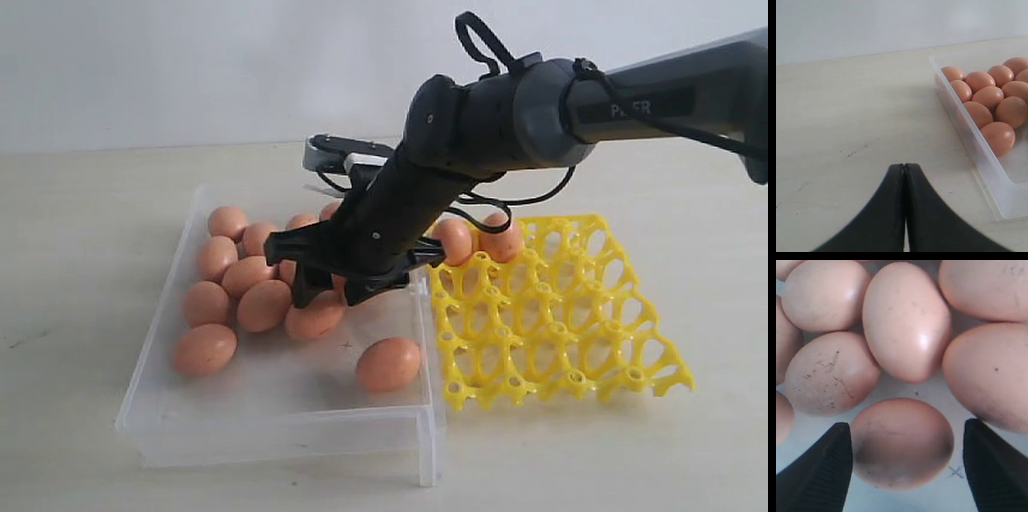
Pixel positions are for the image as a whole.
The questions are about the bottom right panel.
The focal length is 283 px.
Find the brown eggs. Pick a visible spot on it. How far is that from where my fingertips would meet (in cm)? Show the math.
Where the fingertips would meet: at (907, 442), depth ≈ 12.0 cm
Brown eggs: at (901, 445), depth ≈ 11.2 cm
Forward = object depth − fingertip depth = 11.2 − 12.0 = -0.8 cm
Right of the fingertips ≈ -0.2 cm
Down from the fingertips ≈ -0.1 cm
Distance = √(forward² + right² + down²) = √((-0.8)² + (-0.2)² + (-0.1)²) = 0.8 cm
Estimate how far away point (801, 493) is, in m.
0.069
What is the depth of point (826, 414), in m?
0.140
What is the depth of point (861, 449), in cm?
11.7
